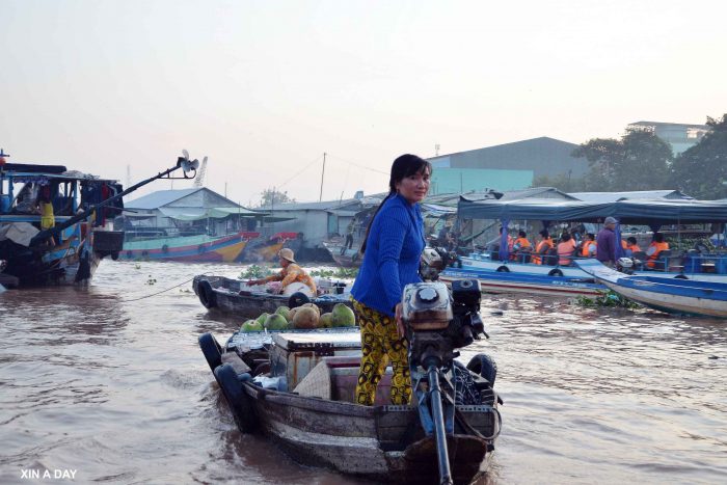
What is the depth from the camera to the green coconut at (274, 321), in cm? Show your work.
Edge pixels: (264, 323), (288, 322)
True size parallel to the image plane ~ 21.7 cm
Size in pixels = sqrt((288 - 264)**2 + (323 - 322)**2) = 24 px
Focal length ~ 770 px
Depth = focal length * true size / size in pixels = 770 * 21.7 / 24 = 696.2 cm
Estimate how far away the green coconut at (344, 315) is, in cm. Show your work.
Edge pixels: (330, 317), (355, 317)
True size parallel to the image plane ~ 21.6 cm
Size in pixels = 355 - 330 = 25 px
Depth = focal length * true size / size in pixels = 770 * 21.6 / 25 = 665.3 cm
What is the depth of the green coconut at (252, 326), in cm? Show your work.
Edge pixels: (239, 328), (262, 326)
True size parallel to the image plane ~ 20.5 cm
Size in pixels = sqrt((262 - 239)**2 + (328 - 326)**2) = 23 px
Depth = focal length * true size / size in pixels = 770 * 20.5 / 23 = 686.3 cm
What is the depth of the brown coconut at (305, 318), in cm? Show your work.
Edge pixels: (292, 317), (320, 317)
True size parallel to the image plane ~ 24.1 cm
Size in pixels = 320 - 292 = 28 px
Depth = focal length * true size / size in pixels = 770 * 24.1 / 28 = 662.8 cm
